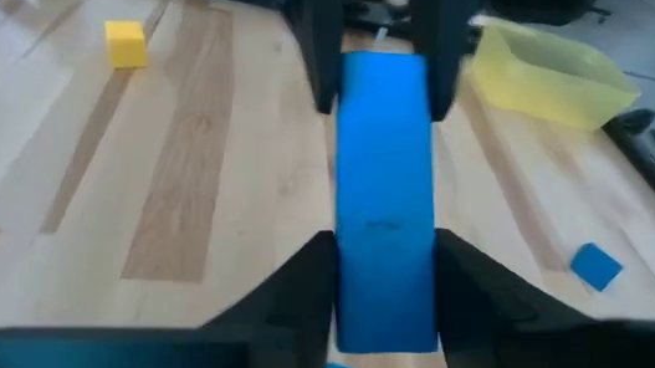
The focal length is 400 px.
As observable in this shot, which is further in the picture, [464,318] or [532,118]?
[532,118]

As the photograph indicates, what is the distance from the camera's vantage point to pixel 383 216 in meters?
0.10

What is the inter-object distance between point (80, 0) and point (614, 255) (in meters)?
0.60

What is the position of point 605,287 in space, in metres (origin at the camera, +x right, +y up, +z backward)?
(0.236, -0.088, -0.336)

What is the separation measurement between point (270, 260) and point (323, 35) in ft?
0.63

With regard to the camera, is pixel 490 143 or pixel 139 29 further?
pixel 490 143

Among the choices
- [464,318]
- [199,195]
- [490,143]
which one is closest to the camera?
[464,318]

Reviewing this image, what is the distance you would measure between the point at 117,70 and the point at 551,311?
1.327ft

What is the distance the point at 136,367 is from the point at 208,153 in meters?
0.31

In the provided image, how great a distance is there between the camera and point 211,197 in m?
0.30

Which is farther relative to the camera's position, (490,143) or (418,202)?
(490,143)

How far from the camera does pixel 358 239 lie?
0.10 m

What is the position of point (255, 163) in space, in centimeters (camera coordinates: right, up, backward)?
(-5.9, 1.7, -33.5)

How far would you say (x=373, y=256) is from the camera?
0.318ft

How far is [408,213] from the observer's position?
0.323 ft

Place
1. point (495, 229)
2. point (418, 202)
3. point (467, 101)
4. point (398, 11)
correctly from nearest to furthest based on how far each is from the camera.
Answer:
1. point (418, 202)
2. point (495, 229)
3. point (467, 101)
4. point (398, 11)

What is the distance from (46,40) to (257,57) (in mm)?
198

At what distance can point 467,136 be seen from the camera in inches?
17.60

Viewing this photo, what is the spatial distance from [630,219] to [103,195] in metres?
0.49

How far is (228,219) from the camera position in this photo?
11.35 inches

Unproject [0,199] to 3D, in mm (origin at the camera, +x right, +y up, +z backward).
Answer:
(-204, -10, -254)

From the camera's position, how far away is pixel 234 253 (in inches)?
10.62

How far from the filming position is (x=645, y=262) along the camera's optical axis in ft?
1.22
